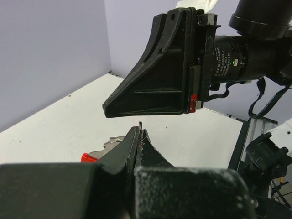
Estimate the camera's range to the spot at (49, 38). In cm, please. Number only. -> 66.4
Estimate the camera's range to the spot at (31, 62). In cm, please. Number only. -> 64.4
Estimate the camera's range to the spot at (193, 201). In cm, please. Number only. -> 3.0
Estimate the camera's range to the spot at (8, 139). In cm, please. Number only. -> 60.5
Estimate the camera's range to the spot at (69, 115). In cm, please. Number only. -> 71.1
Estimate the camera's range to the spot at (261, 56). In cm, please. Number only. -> 20.5
